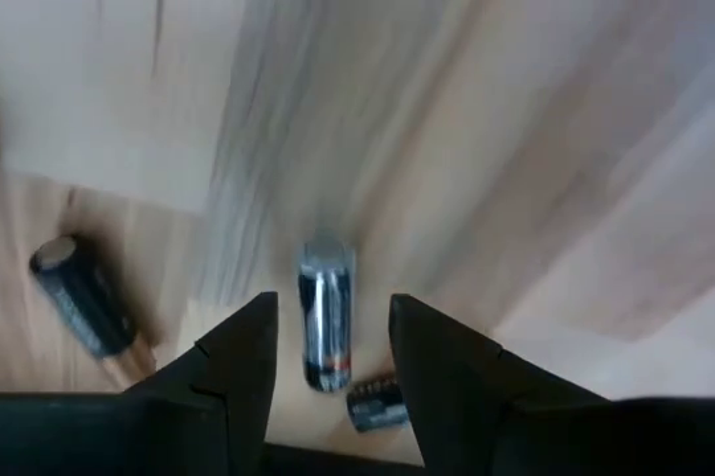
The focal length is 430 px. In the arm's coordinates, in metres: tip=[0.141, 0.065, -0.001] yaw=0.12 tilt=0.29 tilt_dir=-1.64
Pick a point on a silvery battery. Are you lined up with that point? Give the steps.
Silvery battery: pixel (327, 258)
Spot straight below the gripper: (337, 317)
Gap right in the picture ≈ -0.003 m
Gap up in the picture ≈ 0.016 m
Picture right, in the arm's axes = (cos(yaw), sin(yaw)) = (cos(0.12), sin(0.12)) = (0.993, 0.120)
Picture up, in the arm's axes = (-sin(yaw), cos(yaw)) = (-0.120, 0.993)
Move = gap right × picture right + gap up × picture up = -0.003 × (0.993, 0.120) + 0.016 × (-0.120, 0.993) = (-0.005, 0.016) m
Goal = tip + move = (0.141, 0.065) + (-0.005, 0.016) = (0.136, 0.081) m
Length of the move = √((-0.005)² + 0.016²) = 0.017 m
Lined up (within 0.02 m)? 0.017 < 0.02, so yes
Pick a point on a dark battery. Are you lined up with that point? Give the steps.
Dark battery: pixel (378, 411)
Spot straight below the gripper: (337, 317)
Gap right in the picture ≈ 0.015 m
Gap up in the picture ≈ -0.045 m
Picture right, in the arm's axes = (cos(yaw), sin(yaw)) = (cos(0.12), sin(0.12)) = (0.993, 0.120)
Picture up, in the arm's axes = (-sin(yaw), cos(yaw)) = (-0.120, 0.993)
Move = gap right × picture right + gap up × picture up = 0.015 × (0.993, 0.120) + (-0.045) × (-0.120, 0.993) = (0.020, -0.043) m
Goal = tip + move = (0.141, 0.065) + (0.020, -0.043) = (0.161, 0.022) m
Length of the move = √(0.020² + (-0.043)²) = 0.047 m
Lined up (within 0.02 m)? 0.047 ≥ 0.02, so no
